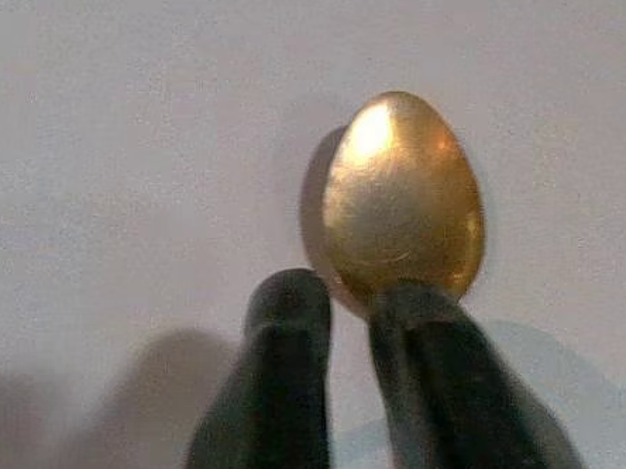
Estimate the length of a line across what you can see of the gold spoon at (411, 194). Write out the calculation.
Actual span: about 3.7 cm
Endpoints: (324, 203), (477, 189)
Span in the image = sqrt((477 - 324)^2 + (203 - 189)^2) = 154 px
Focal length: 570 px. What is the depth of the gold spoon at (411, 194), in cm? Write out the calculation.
Depth = focal length * actual span / span in the image = 570 * 3.7 / 154 = 13.7 cm
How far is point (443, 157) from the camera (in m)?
0.139
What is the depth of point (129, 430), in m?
0.119
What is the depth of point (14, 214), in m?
0.147
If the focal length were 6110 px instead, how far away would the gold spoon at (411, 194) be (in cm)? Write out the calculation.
Depth = focal length * actual span / span in the image = 6110 * 3.7 / 154 = 146.8 cm
